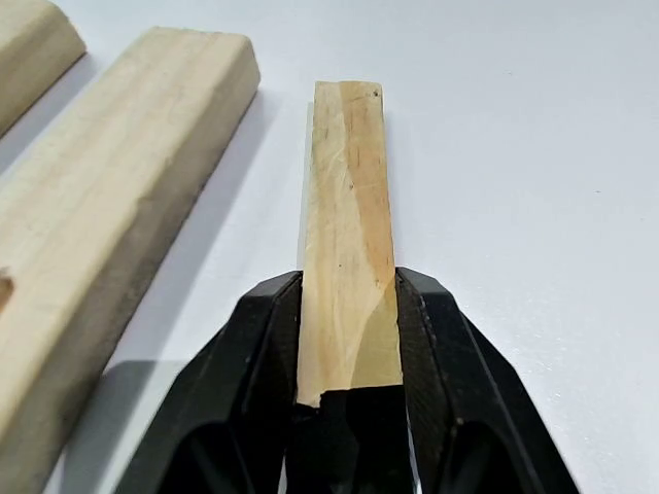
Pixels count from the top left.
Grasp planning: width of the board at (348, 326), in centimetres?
~2.8 centimetres

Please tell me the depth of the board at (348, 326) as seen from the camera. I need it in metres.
~0.088 metres

